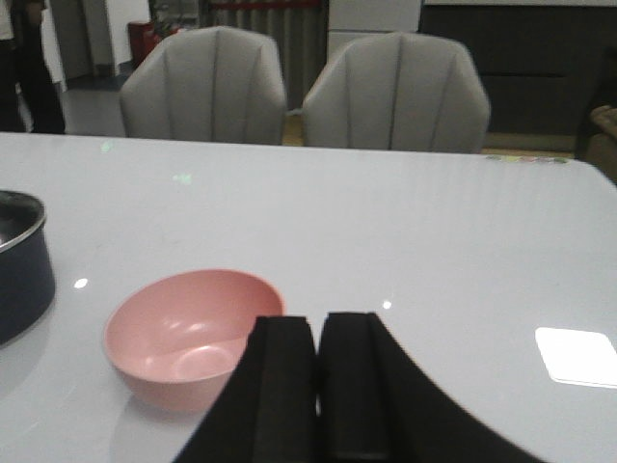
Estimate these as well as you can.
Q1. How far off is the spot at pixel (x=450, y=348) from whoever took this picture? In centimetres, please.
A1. 41.4 centimetres, roughly.

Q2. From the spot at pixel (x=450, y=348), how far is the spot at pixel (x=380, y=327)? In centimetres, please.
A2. Roughly 33.9 centimetres.

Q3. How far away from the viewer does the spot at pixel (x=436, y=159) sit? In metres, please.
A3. Roughly 0.851 metres from the viewpoint.

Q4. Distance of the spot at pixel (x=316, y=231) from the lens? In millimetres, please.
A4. Its depth is about 613 millimetres.

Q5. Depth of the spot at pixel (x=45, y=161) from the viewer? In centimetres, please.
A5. Around 85.1 centimetres.

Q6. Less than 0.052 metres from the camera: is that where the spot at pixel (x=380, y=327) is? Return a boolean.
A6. False

